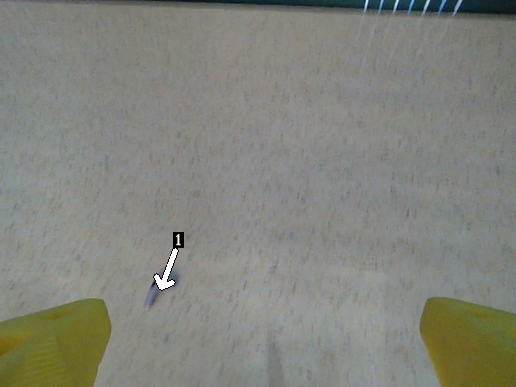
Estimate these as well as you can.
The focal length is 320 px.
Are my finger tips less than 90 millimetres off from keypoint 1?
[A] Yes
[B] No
[B]
